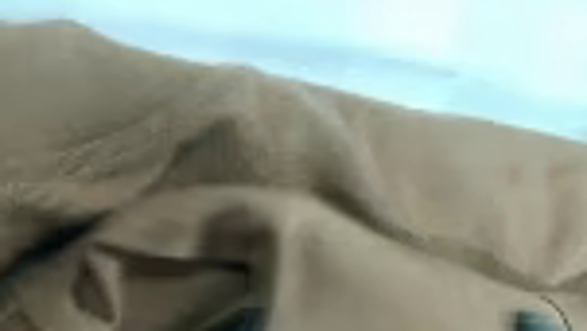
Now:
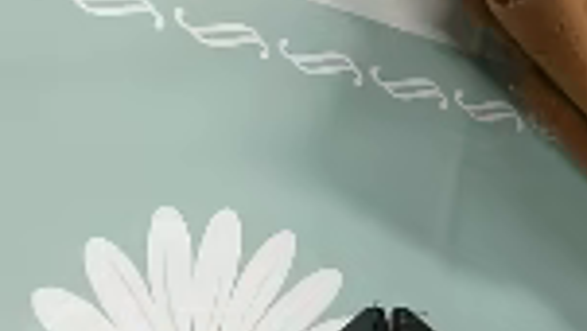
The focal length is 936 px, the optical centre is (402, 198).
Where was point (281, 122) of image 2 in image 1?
out of view
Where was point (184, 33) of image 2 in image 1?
out of view
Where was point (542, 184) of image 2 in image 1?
out of view
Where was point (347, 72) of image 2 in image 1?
out of view
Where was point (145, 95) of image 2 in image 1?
out of view
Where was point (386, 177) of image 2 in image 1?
out of view
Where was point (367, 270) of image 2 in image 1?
out of view
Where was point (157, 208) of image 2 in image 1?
out of view
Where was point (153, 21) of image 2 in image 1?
out of view
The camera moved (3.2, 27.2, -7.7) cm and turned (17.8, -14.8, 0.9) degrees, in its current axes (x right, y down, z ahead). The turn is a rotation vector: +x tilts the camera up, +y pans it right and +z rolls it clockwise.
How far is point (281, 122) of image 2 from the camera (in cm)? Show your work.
Same point in image 1: out of view, so can't triangulate
Estimated depth ~ 29.8 cm
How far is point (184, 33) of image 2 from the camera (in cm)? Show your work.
Same point in image 1: out of view, so can't triangulate
Estimated depth ~ 28.1 cm
